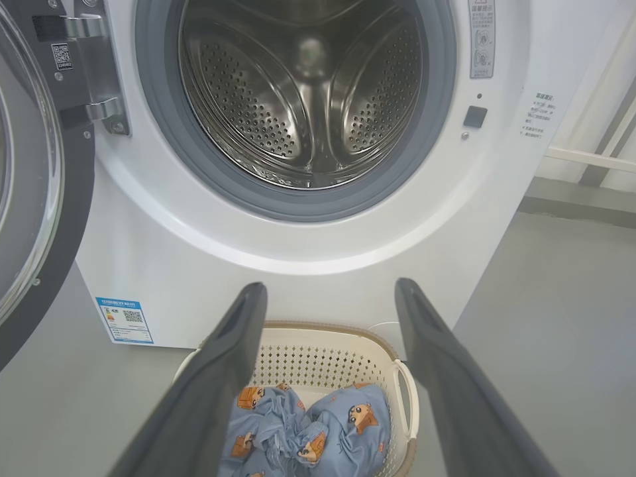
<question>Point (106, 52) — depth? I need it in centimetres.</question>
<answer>The depth is 31.4 centimeters.</answer>
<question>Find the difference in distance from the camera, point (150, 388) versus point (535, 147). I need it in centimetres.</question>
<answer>It's 17.4 centimeters farther away.</answer>
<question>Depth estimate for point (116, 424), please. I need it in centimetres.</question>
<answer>Maybe 48.2 centimeters.</answer>
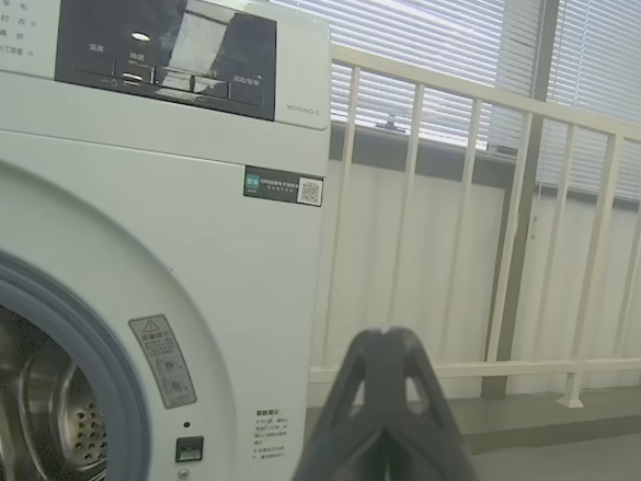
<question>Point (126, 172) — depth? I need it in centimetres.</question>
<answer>The depth is 40.5 centimeters.</answer>
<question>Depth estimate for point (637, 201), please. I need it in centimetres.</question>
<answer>Maybe 149.2 centimeters.</answer>
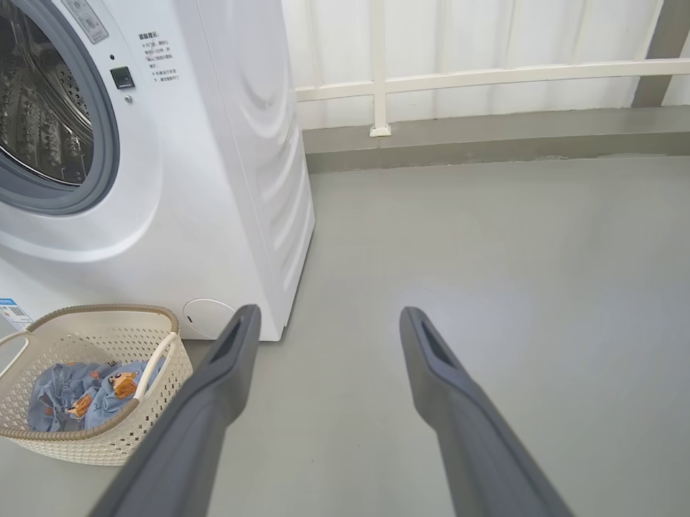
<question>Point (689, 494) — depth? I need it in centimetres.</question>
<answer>The depth is 41.1 centimeters.</answer>
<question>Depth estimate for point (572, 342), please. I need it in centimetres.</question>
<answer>Maybe 59.2 centimeters.</answer>
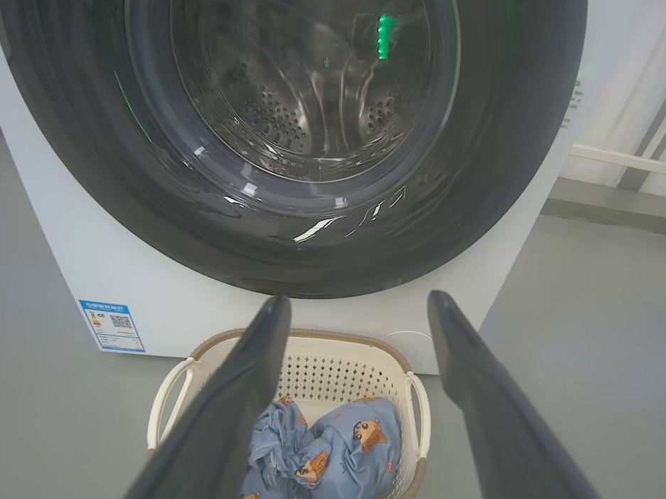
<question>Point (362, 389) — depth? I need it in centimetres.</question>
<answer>The depth is 52.6 centimeters.</answer>
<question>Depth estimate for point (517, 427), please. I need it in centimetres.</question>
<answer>Maybe 6.1 centimeters.</answer>
